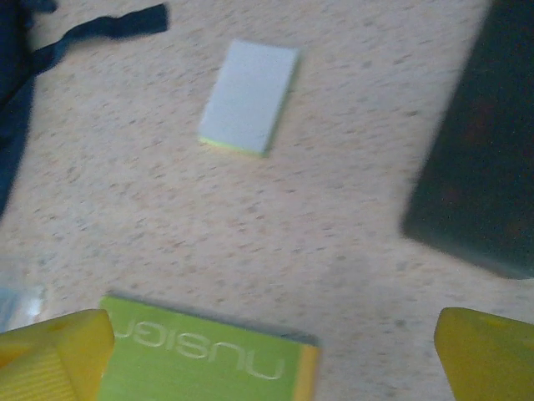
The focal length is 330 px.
Q1. The green notebook at (173,355) remains still. In the picture, must the bag at (21,64) travel down or up to get to it?
A1. down

Q2. Toward the bag at (21,64): must the green notebook at (173,355) shift left or right in the frame?
A2. left

Q3. Does the gripper overshoot the bag at (21,64) with its fingertips when it advances 0.1 metres in its pointing direction? Answer yes or no.
A3. no

